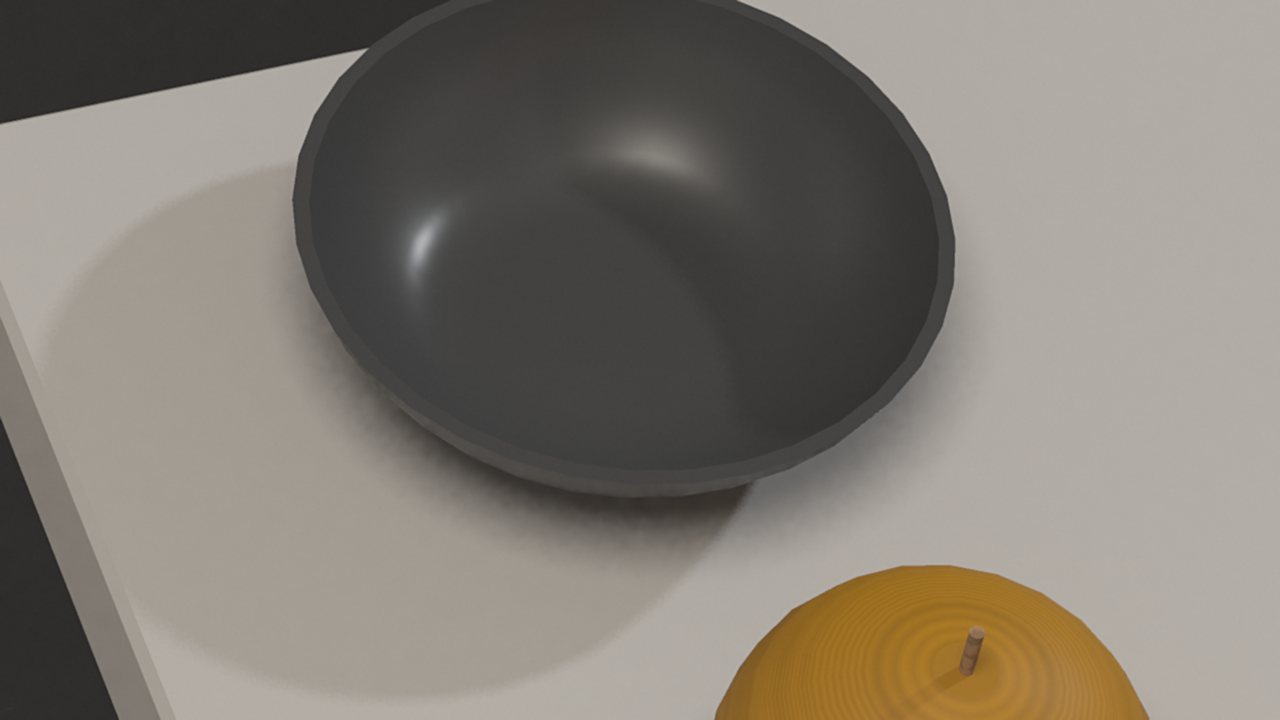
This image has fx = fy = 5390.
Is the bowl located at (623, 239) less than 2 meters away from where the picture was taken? Yes
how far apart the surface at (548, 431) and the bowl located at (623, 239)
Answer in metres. 0.048
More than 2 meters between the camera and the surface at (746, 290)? No
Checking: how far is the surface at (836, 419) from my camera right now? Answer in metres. 0.948
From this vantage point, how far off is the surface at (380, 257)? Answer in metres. 0.972
